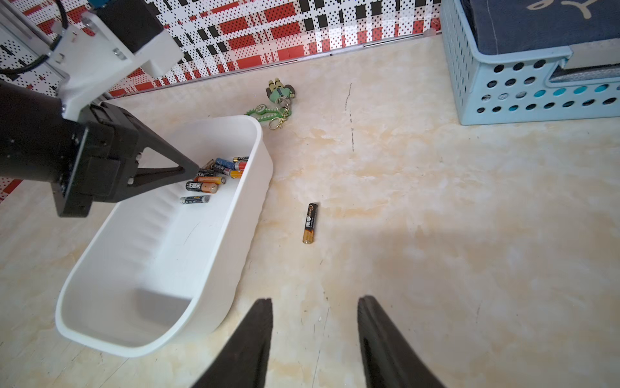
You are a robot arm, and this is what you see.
Say how the jaws should travel, in their own frame, to arrive at the light-blue basket seen at 502,88.
A: left: 188 millimeters, up: 77 millimeters, forward: 176 millimeters
B: right: 188 millimeters, down: 77 millimeters, forward: 176 millimeters
C: right: 188 millimeters, up: 77 millimeters, forward: 176 millimeters
D: left: 188 millimeters, down: 77 millimeters, forward: 176 millimeters
=> C
What's the sideways correction so the jaws line up with the black-and-gold battery seen at 311,217 in millimetres?
=> Left: 3 millimeters
Advance the TCP 280 millimeters along its approach direction: would it remain short of the black-and-gold battery seen at 311,217?
A: No
B: Yes
=> A
